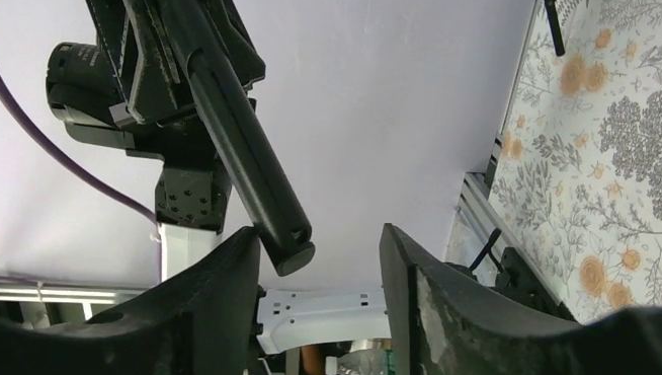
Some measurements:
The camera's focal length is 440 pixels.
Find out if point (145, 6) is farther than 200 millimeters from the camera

no

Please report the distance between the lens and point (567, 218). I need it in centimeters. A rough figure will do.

I'd say 49 centimeters.

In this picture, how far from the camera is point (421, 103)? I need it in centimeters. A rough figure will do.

Close to 73 centimeters.

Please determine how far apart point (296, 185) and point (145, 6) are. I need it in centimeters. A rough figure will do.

Approximately 65 centimeters.

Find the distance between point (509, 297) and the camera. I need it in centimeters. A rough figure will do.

It's 59 centimeters away.

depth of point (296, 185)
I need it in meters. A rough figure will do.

Point (296, 185) sits about 0.80 meters away.

